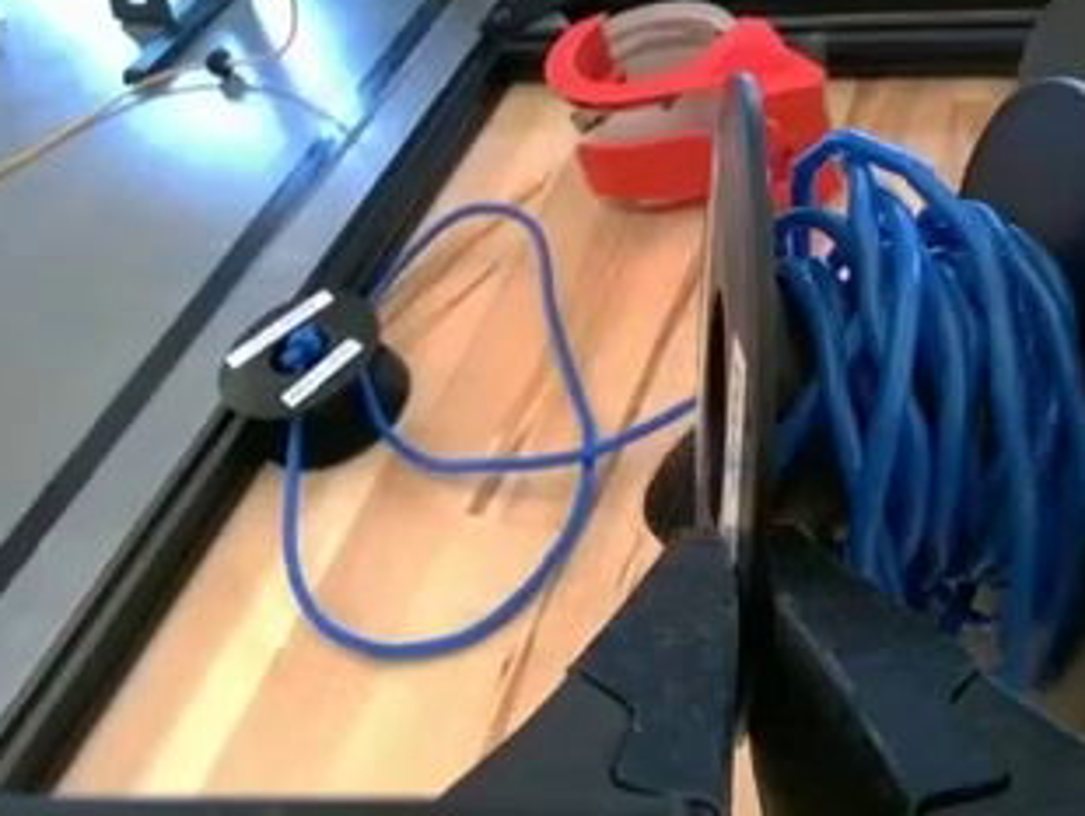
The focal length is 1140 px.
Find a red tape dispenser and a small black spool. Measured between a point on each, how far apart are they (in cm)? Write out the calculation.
Red tape dispenser: at (649, 36), depth ≈ 51.4 cm
Small black spool: at (267, 393), depth ≈ 43.7 cm
Offset in the image plane ≈ 22.1 cm
Depth offset = 51.4 - 43.7 = 7.7 cm
Total distance = sqrt(offset in the image plane^2 + depth offset^2) = sqrt(22.1^2 + 7.7^2) = 23.4 cm
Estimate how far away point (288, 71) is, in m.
2.721
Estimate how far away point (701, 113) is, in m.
0.461
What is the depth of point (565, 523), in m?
0.402
